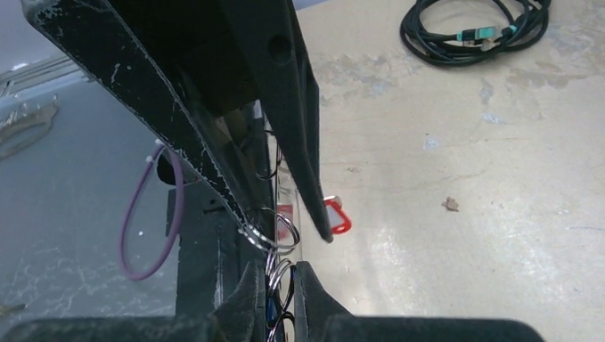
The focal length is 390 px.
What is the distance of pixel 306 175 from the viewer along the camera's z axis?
0.144 meters

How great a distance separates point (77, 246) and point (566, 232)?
0.521 meters

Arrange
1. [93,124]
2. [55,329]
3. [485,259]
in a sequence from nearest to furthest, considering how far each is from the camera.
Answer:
[55,329] < [485,259] < [93,124]

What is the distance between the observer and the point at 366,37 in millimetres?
556

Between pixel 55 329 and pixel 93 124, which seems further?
pixel 93 124

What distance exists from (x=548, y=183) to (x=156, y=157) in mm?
450

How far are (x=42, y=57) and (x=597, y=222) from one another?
39.84 inches

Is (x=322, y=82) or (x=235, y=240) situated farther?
(x=322, y=82)

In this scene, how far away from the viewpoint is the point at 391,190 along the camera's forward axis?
40.3cm

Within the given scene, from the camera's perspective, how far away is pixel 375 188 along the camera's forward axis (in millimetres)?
409

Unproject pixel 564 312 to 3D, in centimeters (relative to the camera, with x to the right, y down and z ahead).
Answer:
(20.3, 11.0, 30.1)

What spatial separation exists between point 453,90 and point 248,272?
411mm

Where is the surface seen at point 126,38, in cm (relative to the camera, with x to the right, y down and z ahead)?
(-5.1, -3.8, 11.0)

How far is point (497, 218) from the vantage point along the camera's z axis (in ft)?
1.174

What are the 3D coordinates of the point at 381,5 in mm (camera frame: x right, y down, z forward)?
(118, -248, 593)

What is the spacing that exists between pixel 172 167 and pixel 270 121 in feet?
1.284

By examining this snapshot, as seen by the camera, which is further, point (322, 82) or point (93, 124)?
point (93, 124)

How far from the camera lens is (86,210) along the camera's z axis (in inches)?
19.34

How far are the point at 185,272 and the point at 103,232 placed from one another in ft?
0.458

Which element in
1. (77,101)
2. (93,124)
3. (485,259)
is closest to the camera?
(485,259)

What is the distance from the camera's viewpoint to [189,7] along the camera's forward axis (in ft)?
0.408

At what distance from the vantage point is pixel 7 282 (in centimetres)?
45.3

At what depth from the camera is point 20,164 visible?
0.588 m
